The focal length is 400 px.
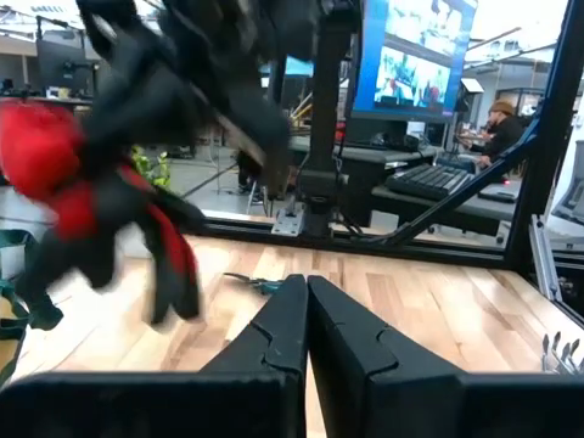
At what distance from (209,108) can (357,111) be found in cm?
82.8

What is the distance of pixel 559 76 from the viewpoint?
24.63 inches

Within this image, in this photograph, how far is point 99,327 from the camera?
0.422 m

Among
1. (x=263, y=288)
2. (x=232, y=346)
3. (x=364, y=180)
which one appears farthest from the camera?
(x=364, y=180)

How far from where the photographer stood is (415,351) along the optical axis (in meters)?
0.066

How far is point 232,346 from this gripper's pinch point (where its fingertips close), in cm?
4.5

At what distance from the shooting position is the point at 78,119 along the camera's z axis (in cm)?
22.3

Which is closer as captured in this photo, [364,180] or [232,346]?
[232,346]

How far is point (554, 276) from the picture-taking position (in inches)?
25.19

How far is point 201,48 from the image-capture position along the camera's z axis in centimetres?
23.2

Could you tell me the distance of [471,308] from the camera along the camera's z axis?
56.7cm

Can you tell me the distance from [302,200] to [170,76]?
50.7 cm

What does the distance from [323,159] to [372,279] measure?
0.218 m

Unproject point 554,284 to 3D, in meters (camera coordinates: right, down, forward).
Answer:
(0.409, 0.102, 0.633)

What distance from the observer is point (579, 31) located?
0.606 meters

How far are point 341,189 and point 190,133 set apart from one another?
0.497 meters

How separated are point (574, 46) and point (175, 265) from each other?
0.688m

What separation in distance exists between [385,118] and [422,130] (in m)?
0.233

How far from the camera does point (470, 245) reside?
0.782 meters

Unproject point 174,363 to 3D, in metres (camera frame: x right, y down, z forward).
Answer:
(-0.116, 0.142, 0.381)

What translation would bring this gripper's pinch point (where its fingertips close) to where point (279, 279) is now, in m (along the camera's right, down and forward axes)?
(-0.024, 0.071, 0.487)

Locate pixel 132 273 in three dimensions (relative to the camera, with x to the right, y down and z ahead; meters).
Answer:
(-0.234, 0.079, 0.562)

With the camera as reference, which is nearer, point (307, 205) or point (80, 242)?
point (80, 242)

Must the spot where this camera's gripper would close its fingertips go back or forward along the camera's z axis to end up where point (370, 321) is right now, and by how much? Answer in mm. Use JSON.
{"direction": "back", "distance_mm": 33}

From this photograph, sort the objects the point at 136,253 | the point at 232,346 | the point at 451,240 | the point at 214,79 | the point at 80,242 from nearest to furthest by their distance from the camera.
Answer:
the point at 232,346 < the point at 80,242 < the point at 214,79 < the point at 136,253 < the point at 451,240

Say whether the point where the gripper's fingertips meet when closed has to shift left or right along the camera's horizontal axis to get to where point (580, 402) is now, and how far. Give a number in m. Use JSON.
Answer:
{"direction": "right", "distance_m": 0.022}

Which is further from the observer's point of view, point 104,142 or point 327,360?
point 104,142
